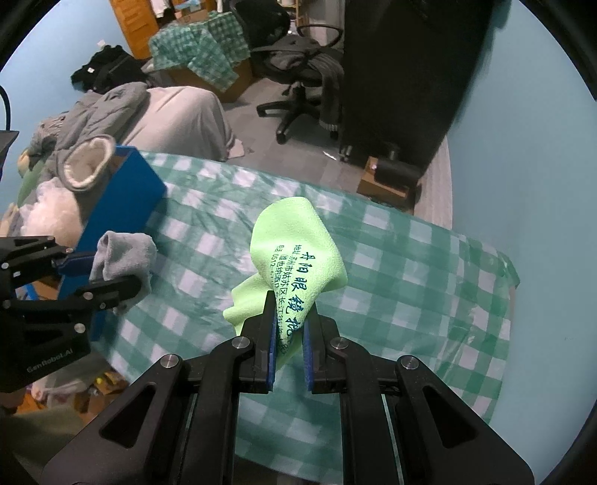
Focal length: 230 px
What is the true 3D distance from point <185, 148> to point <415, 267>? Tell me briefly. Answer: I'd say 111.9 cm.
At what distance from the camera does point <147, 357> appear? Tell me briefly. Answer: Approximately 25.2 cm.
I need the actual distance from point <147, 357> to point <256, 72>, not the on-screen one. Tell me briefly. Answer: Around 219.4 cm, point to point.
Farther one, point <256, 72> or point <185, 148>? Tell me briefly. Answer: I'd go with point <256, 72>.
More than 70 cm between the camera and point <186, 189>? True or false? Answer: False.
